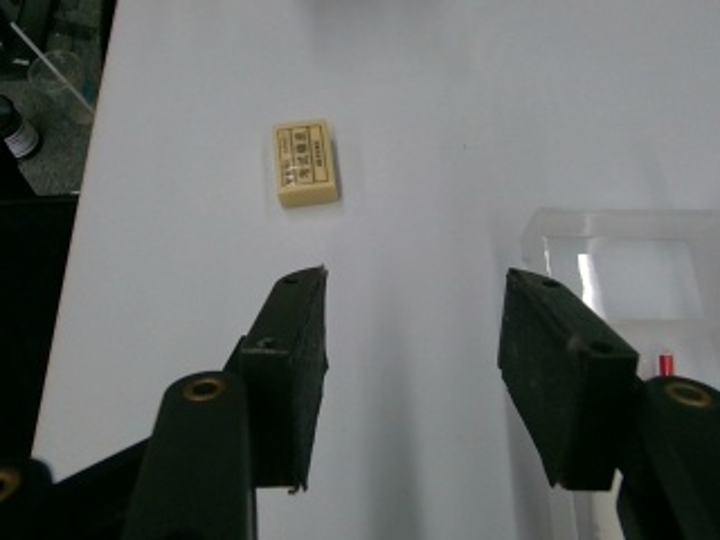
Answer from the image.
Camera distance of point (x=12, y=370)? Point (x=12, y=370) sits about 28.6 centimeters away.
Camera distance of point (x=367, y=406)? Point (x=367, y=406) sits about 17.0 centimeters away.
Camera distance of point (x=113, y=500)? Point (x=113, y=500) sits about 6.2 centimeters away.
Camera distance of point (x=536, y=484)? Point (x=536, y=484) sits about 16.0 centimeters away.
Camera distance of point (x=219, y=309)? Point (x=219, y=309) sits about 18.3 centimeters away.
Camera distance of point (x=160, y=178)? Point (x=160, y=178) sits about 20.5 centimeters away.
